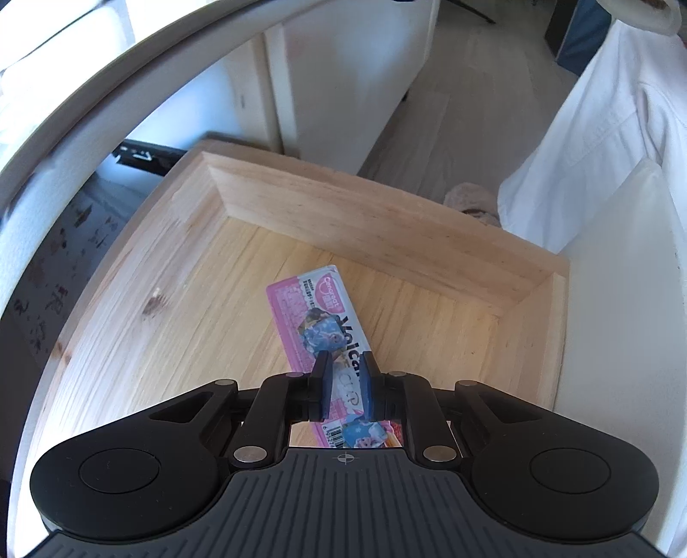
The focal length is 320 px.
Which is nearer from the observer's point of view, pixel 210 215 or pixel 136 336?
pixel 136 336

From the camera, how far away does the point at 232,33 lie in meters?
0.087

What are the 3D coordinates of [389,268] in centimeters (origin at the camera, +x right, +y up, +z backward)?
(2.9, 0.9, -20.5)

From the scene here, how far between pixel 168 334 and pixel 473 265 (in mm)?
191

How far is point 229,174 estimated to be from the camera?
19.6 cm

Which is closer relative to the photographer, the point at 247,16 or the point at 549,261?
the point at 247,16

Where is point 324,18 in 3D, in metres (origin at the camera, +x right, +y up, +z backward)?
(-0.012, 0.159, -0.145)

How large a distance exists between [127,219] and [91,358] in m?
0.216

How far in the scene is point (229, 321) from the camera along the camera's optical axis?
19.1 centimetres

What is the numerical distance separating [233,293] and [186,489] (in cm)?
16.1

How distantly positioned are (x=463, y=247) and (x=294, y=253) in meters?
0.110

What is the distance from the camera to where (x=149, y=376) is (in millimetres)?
171

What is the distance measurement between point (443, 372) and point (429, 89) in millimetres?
754

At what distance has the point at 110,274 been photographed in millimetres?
147

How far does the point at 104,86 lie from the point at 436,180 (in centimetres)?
55.4

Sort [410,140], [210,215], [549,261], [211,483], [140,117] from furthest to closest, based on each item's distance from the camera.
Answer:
[410,140]
[210,215]
[549,261]
[140,117]
[211,483]

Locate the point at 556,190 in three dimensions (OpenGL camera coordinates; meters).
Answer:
(0.167, 0.072, -0.205)

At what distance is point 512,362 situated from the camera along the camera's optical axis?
153 mm

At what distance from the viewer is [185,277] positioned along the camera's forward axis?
20.1 cm

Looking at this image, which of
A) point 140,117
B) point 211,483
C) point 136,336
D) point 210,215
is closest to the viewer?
point 211,483

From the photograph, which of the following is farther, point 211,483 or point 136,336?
point 136,336

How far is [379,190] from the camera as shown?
0.168 meters

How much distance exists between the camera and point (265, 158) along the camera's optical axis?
0.181 m
